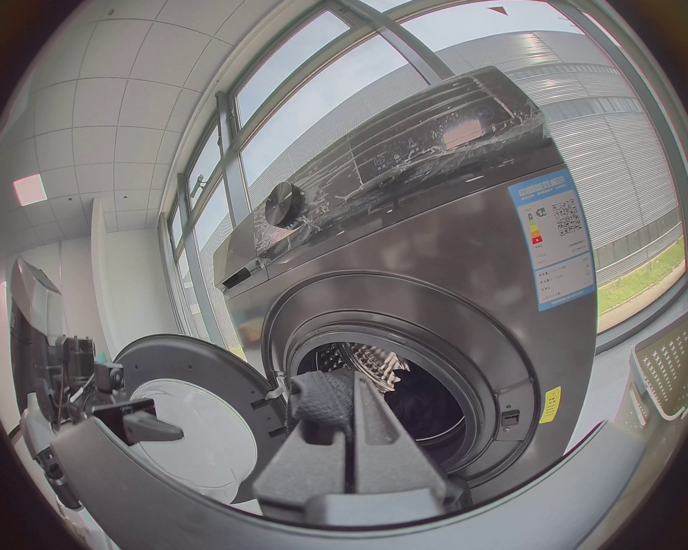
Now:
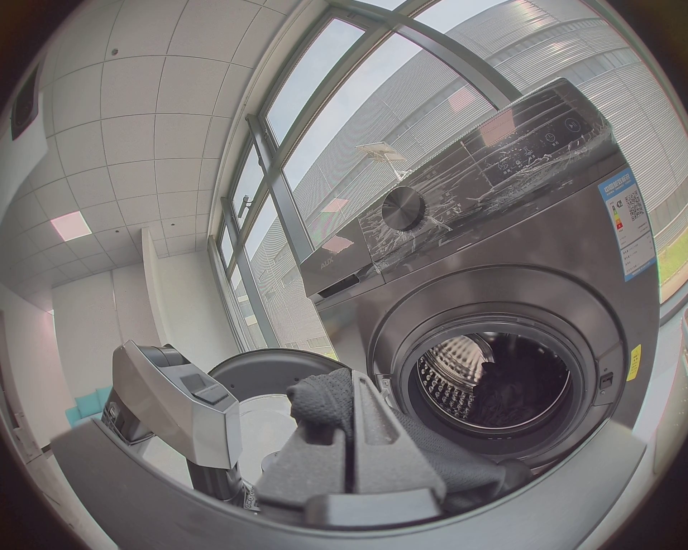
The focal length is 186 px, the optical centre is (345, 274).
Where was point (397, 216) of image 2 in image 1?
[276, 211]
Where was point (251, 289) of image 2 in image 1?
[196, 275]
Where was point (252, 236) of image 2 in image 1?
[202, 218]
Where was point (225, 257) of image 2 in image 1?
[174, 238]
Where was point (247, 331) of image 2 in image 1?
[191, 320]
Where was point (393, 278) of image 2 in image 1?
[274, 275]
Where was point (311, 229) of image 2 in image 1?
hidden
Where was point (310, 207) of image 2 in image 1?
[261, 196]
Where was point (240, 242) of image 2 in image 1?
[190, 224]
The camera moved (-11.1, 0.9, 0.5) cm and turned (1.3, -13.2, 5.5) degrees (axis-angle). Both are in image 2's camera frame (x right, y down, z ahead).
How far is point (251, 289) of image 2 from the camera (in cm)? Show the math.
Same point in image 1: (196, 275)
Lens distortion: too large to triangulate
Estimated depth: about 240.1 cm
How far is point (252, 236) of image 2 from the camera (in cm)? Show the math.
Same point in image 1: (202, 218)
Lens distortion: too large to triangulate
Estimated depth: about 231.2 cm
